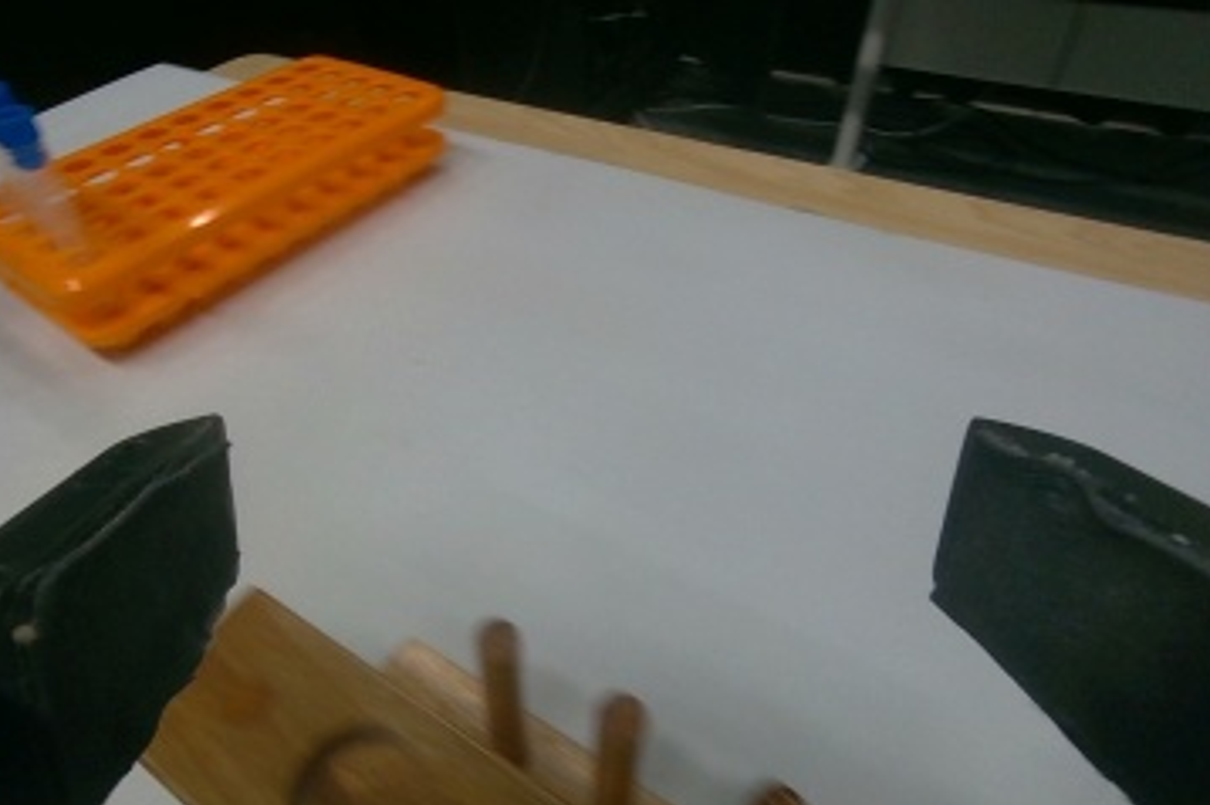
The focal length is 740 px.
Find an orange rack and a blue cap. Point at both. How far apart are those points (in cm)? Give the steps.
Orange rack: at (207, 191), depth ≈ 35.7 cm
Blue cap: at (11, 126), depth ≈ 26.9 cm
Gap across the image ≈ 3.7 cm
Depth gap = 35.7 − 26.9 = 8.8 cm
Straight-line distance = √(gap across the image² + depth gap²) = √(3.7² + 8.8²) = 9.5 cm
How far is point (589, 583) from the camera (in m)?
0.241
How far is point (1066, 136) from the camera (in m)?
1.684
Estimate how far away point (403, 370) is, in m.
0.324
